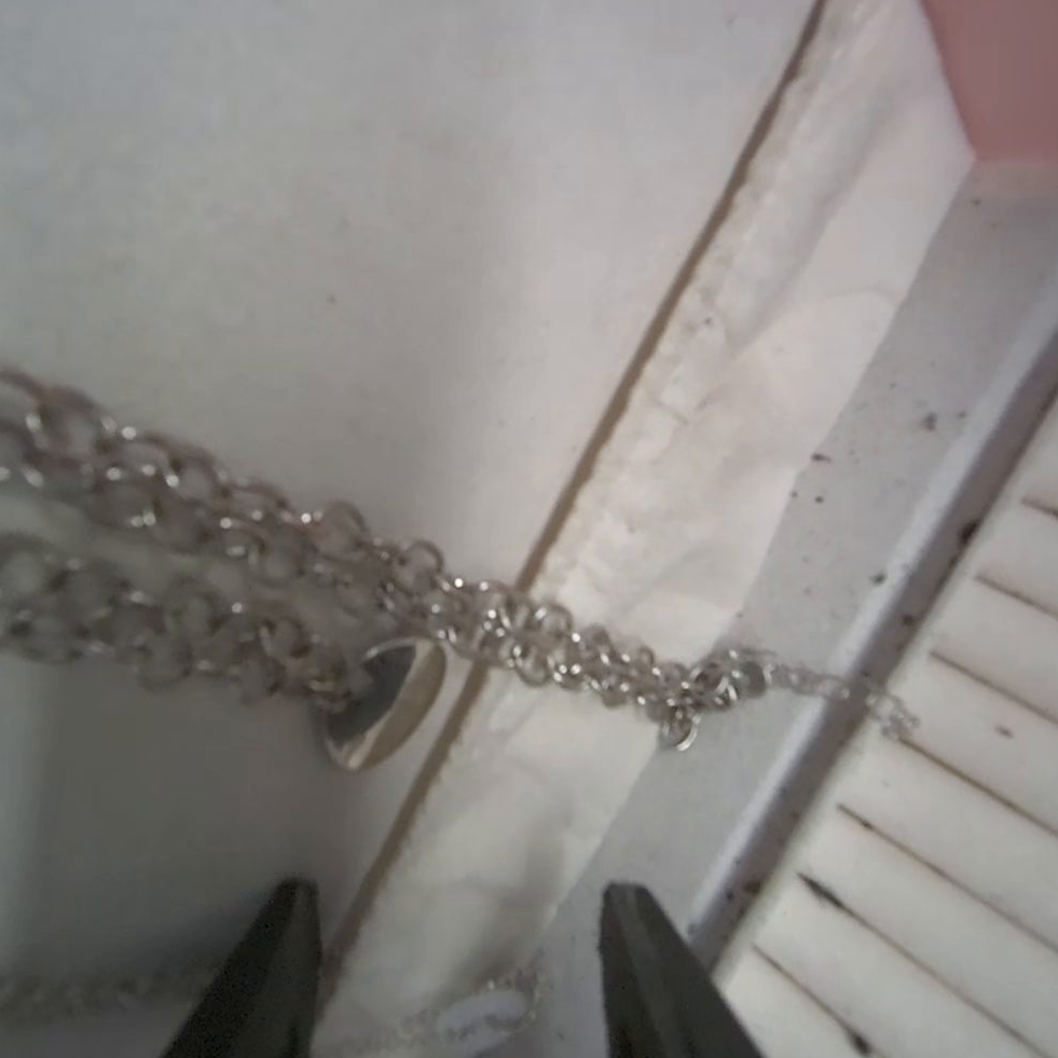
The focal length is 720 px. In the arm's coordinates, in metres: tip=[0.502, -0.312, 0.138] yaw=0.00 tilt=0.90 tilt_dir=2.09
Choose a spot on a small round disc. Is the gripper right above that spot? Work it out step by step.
Small round disc: pixel (384, 702)
Spot straight below the gripper: (564, 833)
Error right in the picture ≈ -0.003 m
Error up in the picture ≈ 0.020 m
Picture right, in the arm's axes = (cos(yaw), sin(yaw)) = (cos(0.00), sin(0.00)) = (1.000, 0.000)
Picture up, in the arm's axes = (-sin(yaw), cos(yaw)) = (0.000, 1.000)
Move = error right · picture right + error up · picture up = -0.003 · (1.000, 0.000) + 0.020 · (0.000, 1.000) = (-0.003, 0.020) m
Target = tip + move = (0.502, -0.312) + (-0.003, 0.020) = (0.499, -0.292) m
Length of the move = √((-0.003)² + 0.020²) = 0.02022 m
Lined up (within 0.02 m)? 0.02022 ≥ 0.02, so no
